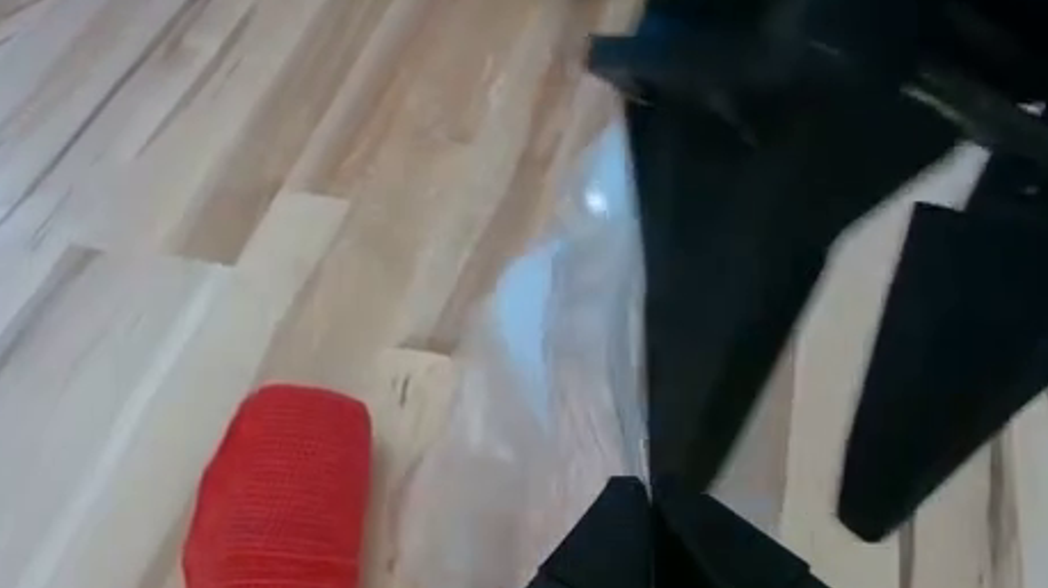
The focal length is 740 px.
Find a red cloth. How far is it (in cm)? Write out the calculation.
Pixel: (273, 538)
Edge pixels: (195, 513), (361, 533)
Apparent size = sqrt((361 - 195)**2 + (533 - 513)**2) = 167 px
True size ~ 6.0 cm
Depth = focal length * true size / apparent size = 740 * 6.0 / 167 = 26.6 cm
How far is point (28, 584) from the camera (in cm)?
28.3
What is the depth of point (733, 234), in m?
0.119
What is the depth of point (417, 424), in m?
0.315
